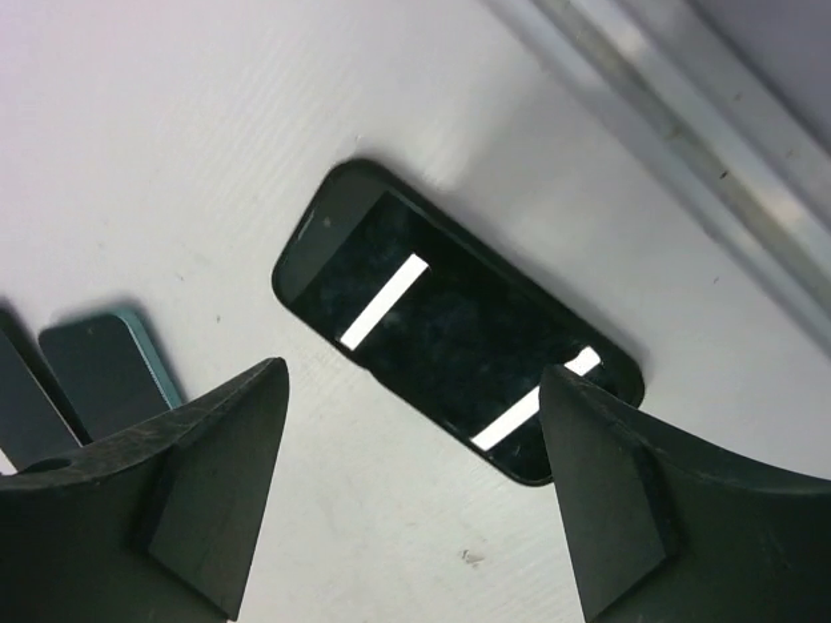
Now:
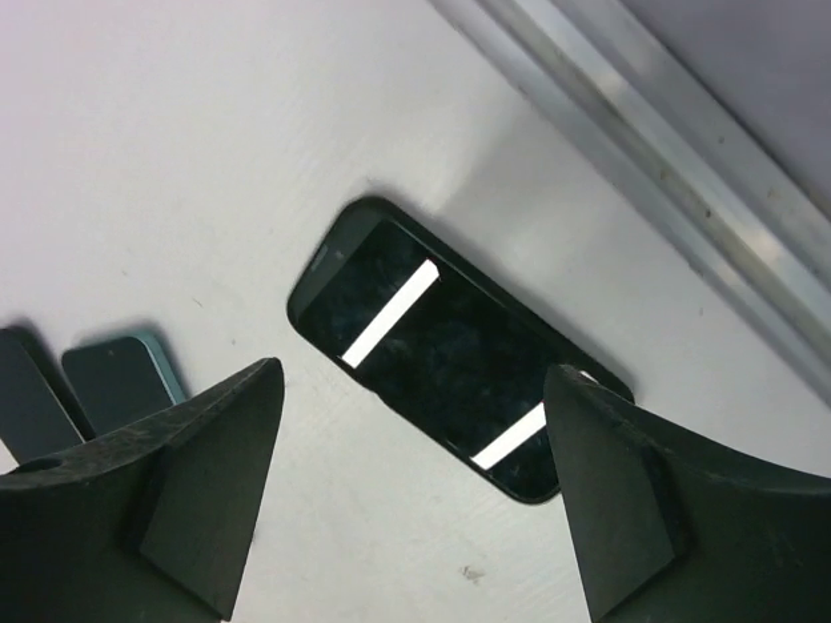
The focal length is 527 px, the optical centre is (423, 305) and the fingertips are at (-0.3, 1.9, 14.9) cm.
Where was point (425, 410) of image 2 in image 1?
[420, 387]
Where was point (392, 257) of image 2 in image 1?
[383, 225]
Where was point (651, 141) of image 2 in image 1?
[668, 101]
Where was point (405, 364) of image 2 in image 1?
[399, 339]
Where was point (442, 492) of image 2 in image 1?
[440, 473]
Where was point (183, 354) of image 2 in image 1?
[165, 332]
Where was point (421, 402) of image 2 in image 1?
[415, 379]
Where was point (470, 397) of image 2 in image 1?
[468, 373]
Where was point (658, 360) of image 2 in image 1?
[669, 332]
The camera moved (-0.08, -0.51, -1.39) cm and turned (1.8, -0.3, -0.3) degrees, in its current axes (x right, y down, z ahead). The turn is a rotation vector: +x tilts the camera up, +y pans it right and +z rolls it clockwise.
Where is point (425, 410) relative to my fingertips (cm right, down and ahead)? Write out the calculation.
In image 1: (420, 387)
Lens distortion: small
With the camera's turn undone = (420, 387) rotated by (-1.8, 0.3, 0.3) degrees = (422, 404)
Parallax in y = 404 - 410 = -6 px, too small to triangulate
Depth ≈ 24.0 cm
Right of the camera = (x - centre x) · depth / focal length = (425 - 423) · 24.0 / 527 = 0.1 cm
Down from the camera = (y - centre y) · depth / focal length = (410 - 305) · 24.0 / 527 = 4.8 cm
Offset = (right, down, depth) - fingertips = (0.1, 4.8, 24.0) - (-0.3, 1.9, 14.9) = (0.4, 2.9, 9.1) cm
If I closed now, would that point be between the fingertips? no
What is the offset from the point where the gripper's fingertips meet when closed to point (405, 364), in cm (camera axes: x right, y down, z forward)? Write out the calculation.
In image 1: (399, 339)
Lens distortion: small
With the camera's turn undone = (399, 339) rotated by (-1.8, 0.3, 0.3) degrees = (401, 356)
Parallax in y = 356 - 364 = -8 px, too small to triangulate
Depth ≈ 23.5 cm
Right of the camera = (x - centre x) · depth / focal length = (405 - 423) · 23.5 / 527 = -0.8 cm
Down from the camera = (y - centre y) · depth / focal length = (364 - 305) · 23.5 / 527 = 2.6 cm
Offset = (right, down, depth) - fingertips = (-0.8, 2.6, 23.5) - (-0.3, 1.9, 14.9) = (-0.5, 0.7, 8.6) cm
If I closed now, would that point be between the fingertips? no
